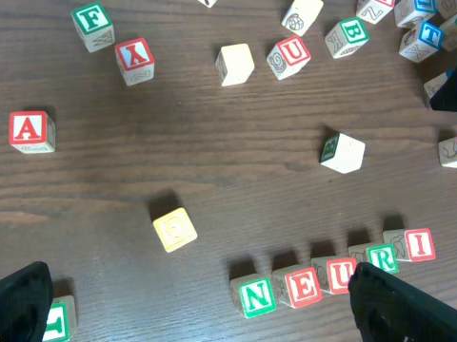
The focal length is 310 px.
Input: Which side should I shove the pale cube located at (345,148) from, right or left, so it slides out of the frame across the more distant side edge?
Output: right
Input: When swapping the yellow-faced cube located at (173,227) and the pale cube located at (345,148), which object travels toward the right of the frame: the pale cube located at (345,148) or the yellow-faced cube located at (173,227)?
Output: the yellow-faced cube
